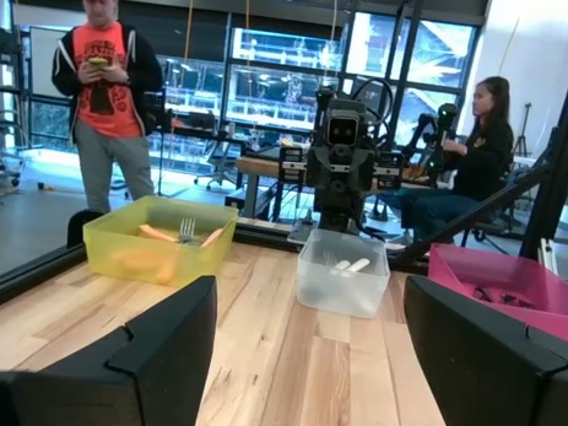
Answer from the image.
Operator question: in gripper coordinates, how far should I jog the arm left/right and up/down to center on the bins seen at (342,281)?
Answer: 3.1 inches right; 7.9 inches down
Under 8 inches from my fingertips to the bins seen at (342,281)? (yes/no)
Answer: no
